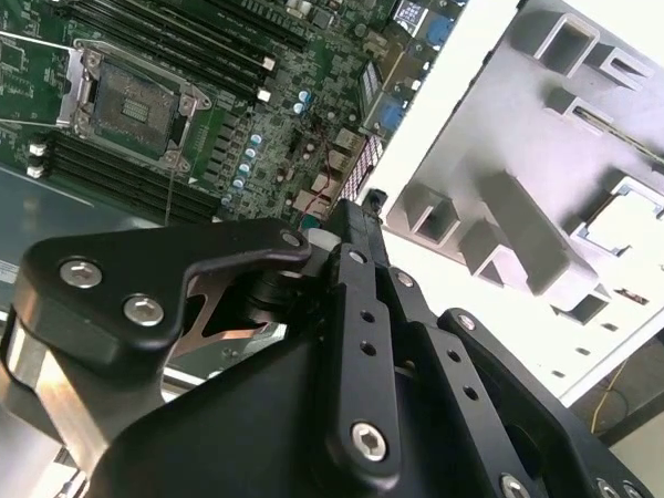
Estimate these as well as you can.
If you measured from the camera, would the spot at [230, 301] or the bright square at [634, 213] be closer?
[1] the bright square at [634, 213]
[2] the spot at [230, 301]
[2] the spot at [230, 301]

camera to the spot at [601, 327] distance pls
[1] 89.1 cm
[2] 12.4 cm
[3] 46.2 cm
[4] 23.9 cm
[3] 46.2 cm

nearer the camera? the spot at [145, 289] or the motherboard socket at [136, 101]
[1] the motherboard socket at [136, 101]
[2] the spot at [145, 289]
[2] the spot at [145, 289]

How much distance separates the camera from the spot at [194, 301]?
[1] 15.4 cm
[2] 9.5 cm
[2] 9.5 cm

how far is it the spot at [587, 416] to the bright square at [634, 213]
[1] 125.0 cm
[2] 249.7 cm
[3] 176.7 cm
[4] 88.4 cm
[3] 176.7 cm

